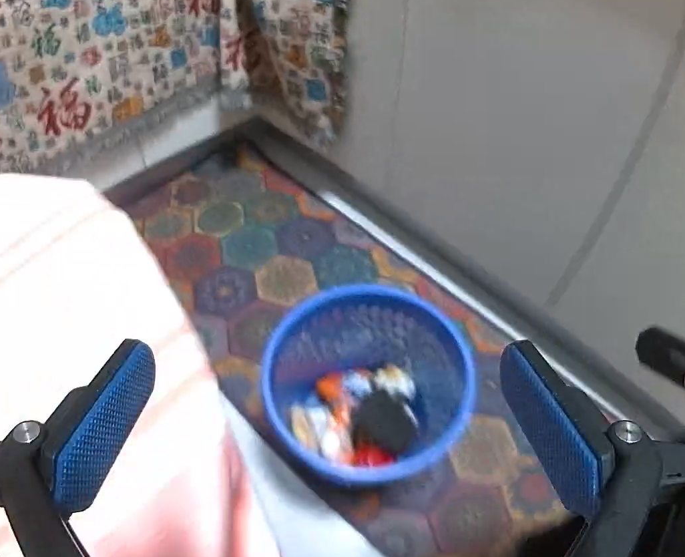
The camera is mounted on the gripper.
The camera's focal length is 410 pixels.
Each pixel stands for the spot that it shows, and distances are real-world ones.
distance between the point at (x=277, y=391) and the point at (x=199, y=531) - 13.4in.
camera proximity the point at (x=105, y=351) vs the point at (x=320, y=366) - The point at (x=105, y=351).
camera range to the point at (x=199, y=531) - 7.3in.
the point at (x=410, y=497) z distance from camera - 23.5in.
farthest of the point at (x=143, y=131) and the point at (x=125, y=300) - The point at (x=143, y=131).
Euclidean distance the point at (x=125, y=300) to the point at (x=320, y=366) - 16.6in.
depth reading for the point at (x=277, y=391) - 20.6in.
dist the point at (x=105, y=351) to the point at (x=143, y=131) - 30.1in.
